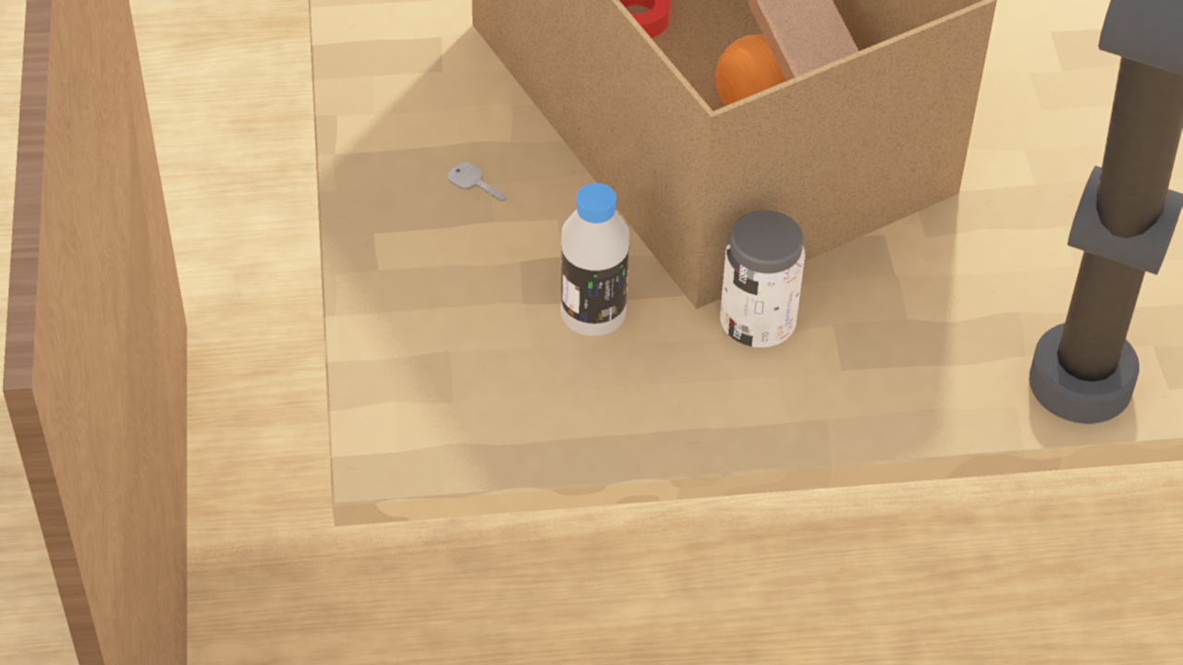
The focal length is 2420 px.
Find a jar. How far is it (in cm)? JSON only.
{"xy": [762, 279], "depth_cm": 185.3}
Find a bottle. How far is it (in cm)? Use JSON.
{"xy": [594, 263], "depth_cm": 185.9}
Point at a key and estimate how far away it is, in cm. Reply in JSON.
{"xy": [471, 179], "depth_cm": 202.8}
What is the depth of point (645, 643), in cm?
264.3
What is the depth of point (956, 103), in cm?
193.4
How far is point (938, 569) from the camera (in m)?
2.711
